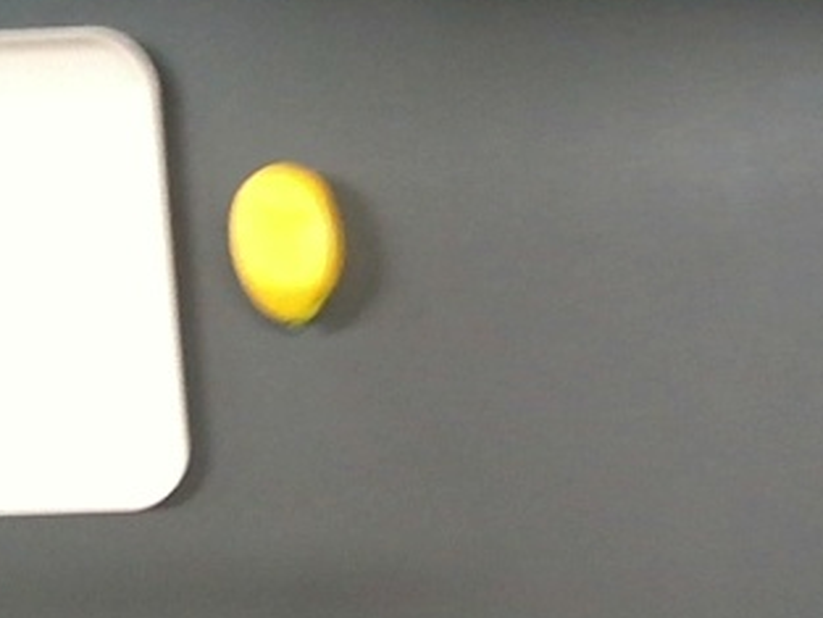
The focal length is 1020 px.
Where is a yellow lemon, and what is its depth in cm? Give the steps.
Position in the image: (287, 224)
Opposite edges: (286, 164), (286, 324)
Apparent size = 324 − 164 = 160 px
Real size ≈ 8.6 cm
Distance = focal length × real size / apparent size = 1020 × 8.6 / 160 = 54.8 cm
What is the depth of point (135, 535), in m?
0.60
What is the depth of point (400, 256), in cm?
57.7
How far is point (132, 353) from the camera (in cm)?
58.2
